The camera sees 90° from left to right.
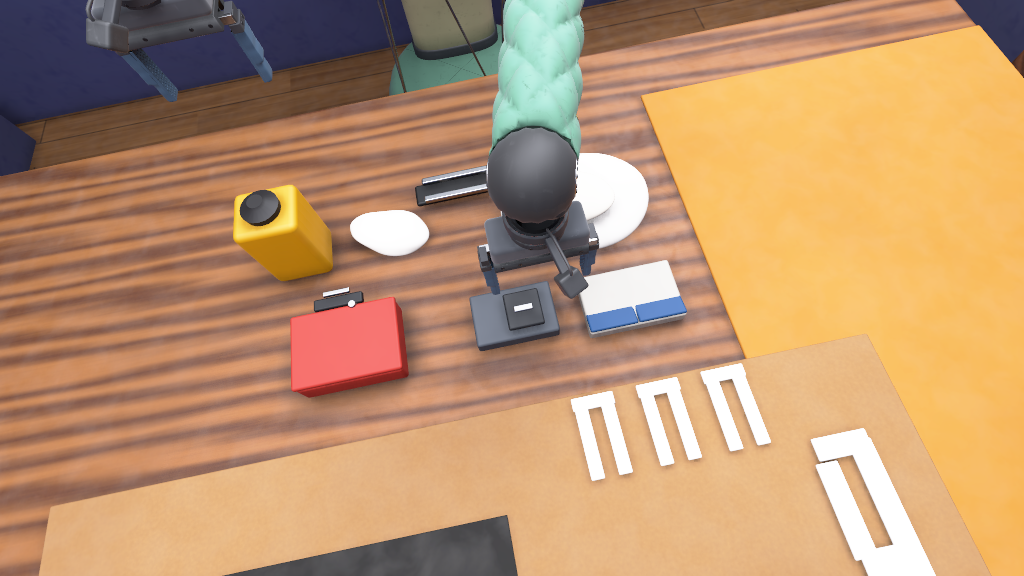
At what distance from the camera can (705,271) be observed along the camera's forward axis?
2.549 feet

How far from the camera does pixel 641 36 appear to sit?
6.612 feet

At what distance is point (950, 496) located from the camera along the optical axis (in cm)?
62.2

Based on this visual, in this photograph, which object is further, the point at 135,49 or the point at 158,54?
the point at 158,54

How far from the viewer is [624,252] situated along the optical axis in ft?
2.627

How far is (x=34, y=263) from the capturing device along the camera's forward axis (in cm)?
88.0

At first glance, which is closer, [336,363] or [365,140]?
[336,363]

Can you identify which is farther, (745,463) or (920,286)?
(920,286)

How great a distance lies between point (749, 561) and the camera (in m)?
0.611

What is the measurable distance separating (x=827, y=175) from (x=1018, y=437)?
0.425 metres

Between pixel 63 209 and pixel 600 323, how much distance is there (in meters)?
0.964

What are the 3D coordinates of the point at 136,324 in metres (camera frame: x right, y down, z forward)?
(-0.592, 0.058, 0.816)

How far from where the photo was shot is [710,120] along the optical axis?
0.883m

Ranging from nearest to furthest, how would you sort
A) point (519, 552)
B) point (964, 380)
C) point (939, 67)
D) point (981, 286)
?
point (519, 552), point (964, 380), point (981, 286), point (939, 67)

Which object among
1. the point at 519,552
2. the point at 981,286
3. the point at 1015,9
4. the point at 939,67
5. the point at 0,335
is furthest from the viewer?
the point at 1015,9

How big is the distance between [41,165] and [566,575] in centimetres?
245.5

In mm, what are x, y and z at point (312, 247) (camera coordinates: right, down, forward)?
(-291, -59, 756)

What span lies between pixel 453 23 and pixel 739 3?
119.4 cm

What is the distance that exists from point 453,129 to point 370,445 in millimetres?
554

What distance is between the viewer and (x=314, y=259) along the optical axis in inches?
30.65

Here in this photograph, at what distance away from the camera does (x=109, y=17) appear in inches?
19.04

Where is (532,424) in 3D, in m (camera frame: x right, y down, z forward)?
(0.028, 0.183, 0.696)

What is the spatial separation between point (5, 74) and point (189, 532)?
218.2 cm
